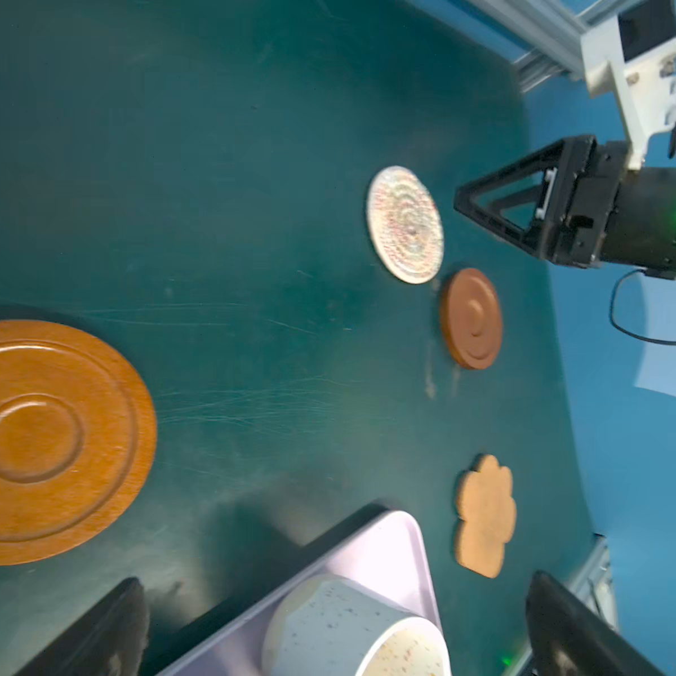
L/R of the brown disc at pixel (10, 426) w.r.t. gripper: left
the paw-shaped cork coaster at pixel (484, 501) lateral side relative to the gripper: right
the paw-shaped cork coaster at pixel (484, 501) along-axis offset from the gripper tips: 257mm
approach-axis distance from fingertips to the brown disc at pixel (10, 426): 91mm
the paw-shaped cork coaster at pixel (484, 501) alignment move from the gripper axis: right: 170mm, down: 223mm
